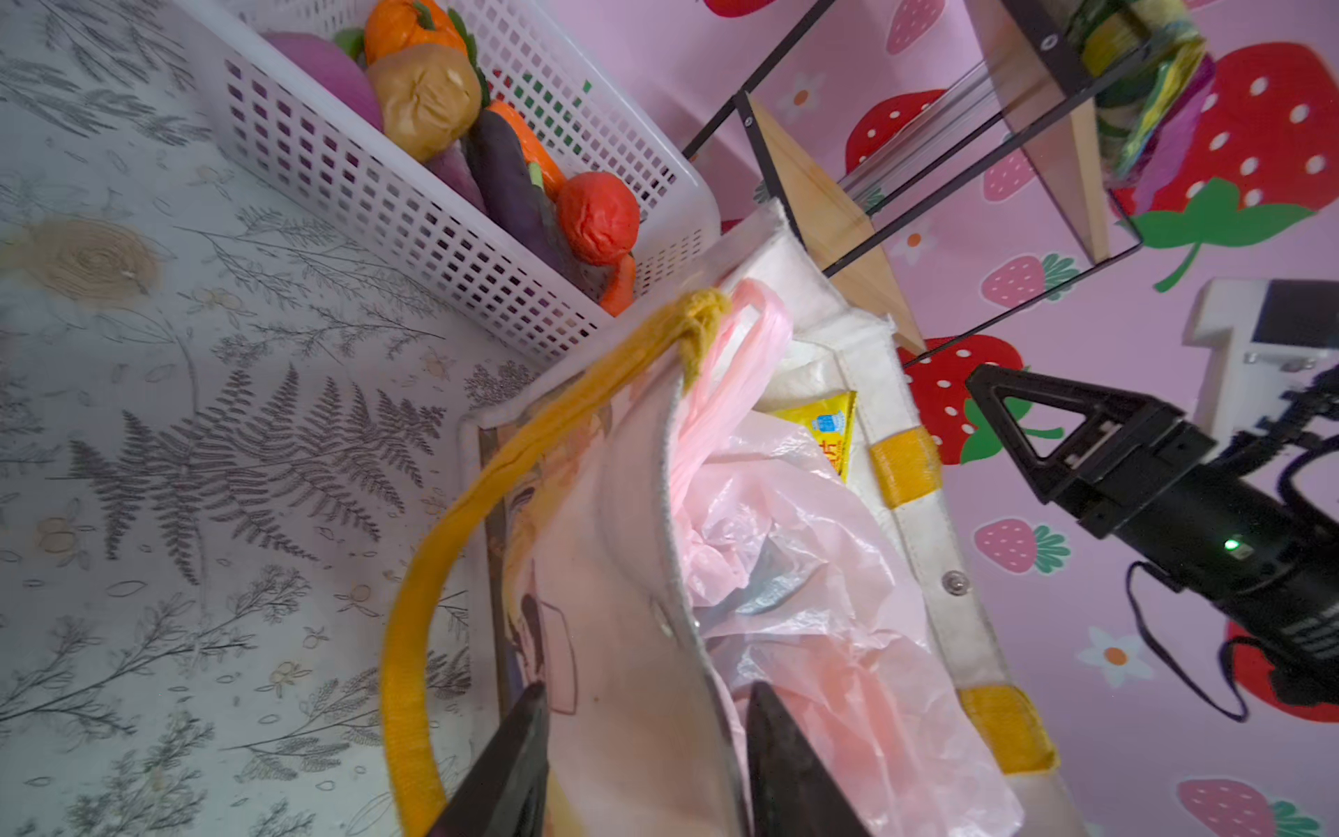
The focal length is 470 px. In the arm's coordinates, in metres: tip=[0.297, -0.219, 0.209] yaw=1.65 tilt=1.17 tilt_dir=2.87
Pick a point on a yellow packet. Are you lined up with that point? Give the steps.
Yellow packet: pixel (830, 416)
Where the gripper would land if lowered straight down: (376, 748)
Gap right in the picture ≈ 0.136 m
Gap up in the picture ≈ 0.136 m
Picture right, in the arm's axes = (cos(yaw), sin(yaw)) = (cos(1.65), sin(1.65)) = (-0.079, 0.997)
Picture up, in the arm's axes = (-sin(yaw), cos(yaw)) = (-0.997, -0.079)
Move = gap right * picture right + gap up * picture up = 0.136 * (-0.079, 0.997) + 0.136 * (-0.997, -0.079) = (-0.146, 0.125) m
Target = tip + move = (0.297, -0.219) + (-0.146, 0.125) = (0.151, -0.094) m
Length of the move = sqrt((-0.146)^2 + 0.125^2) = 0.192 m
Lined up (within 0.02 m)? 0.192 >= 0.02, so no
